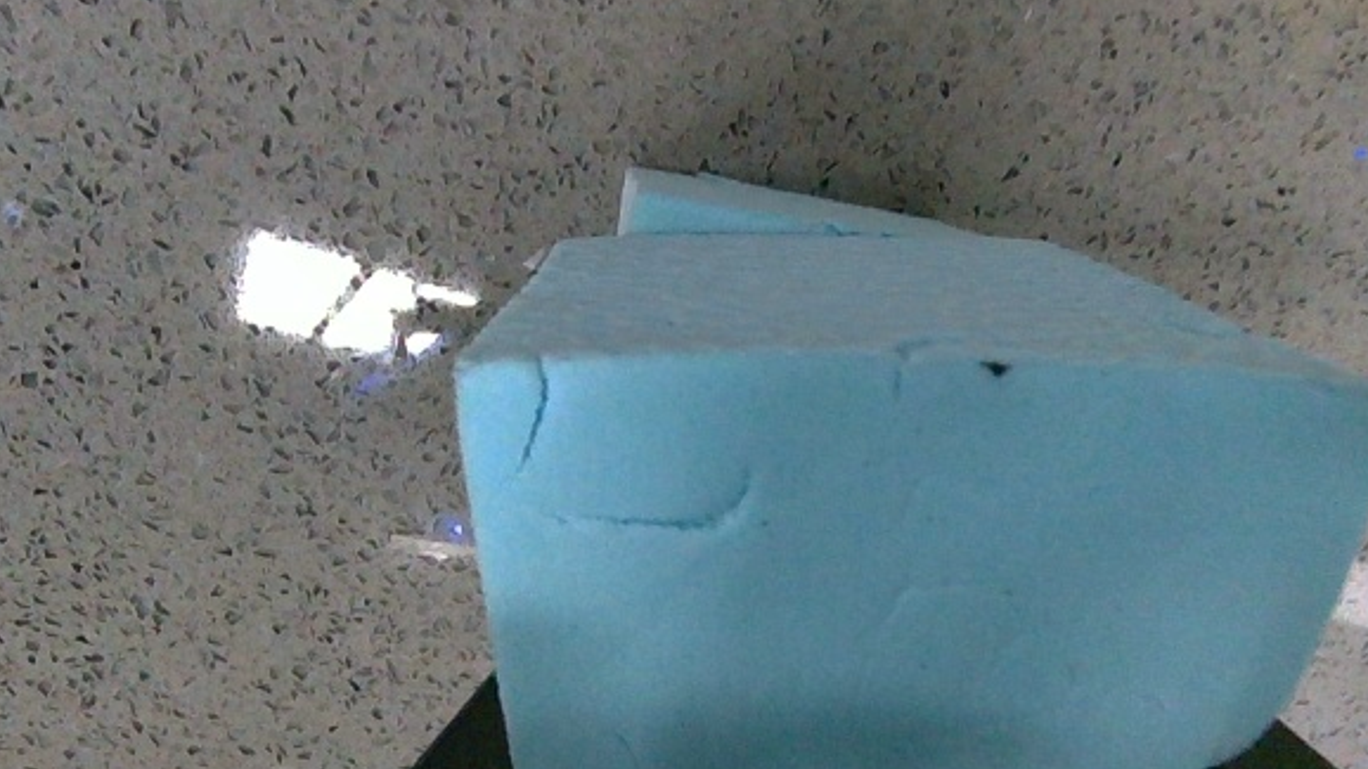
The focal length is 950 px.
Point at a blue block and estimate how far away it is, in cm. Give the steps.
Location: (902, 557)
Endpoints: (488, 599), (1336, 599)
Apparent size = 1336 - 488 = 848 px
Actual size ≈ 5.8 cm
Depth = focal length · actual size / apparent size = 950 · 5.8 / 848 = 6.5 cm
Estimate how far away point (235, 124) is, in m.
0.153
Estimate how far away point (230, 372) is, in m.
0.164
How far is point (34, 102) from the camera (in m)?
0.147
